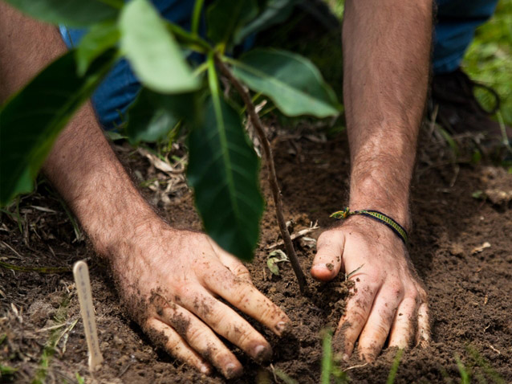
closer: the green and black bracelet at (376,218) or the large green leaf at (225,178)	The large green leaf.
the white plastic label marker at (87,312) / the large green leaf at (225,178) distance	0.196 m.
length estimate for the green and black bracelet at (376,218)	0.085 m.
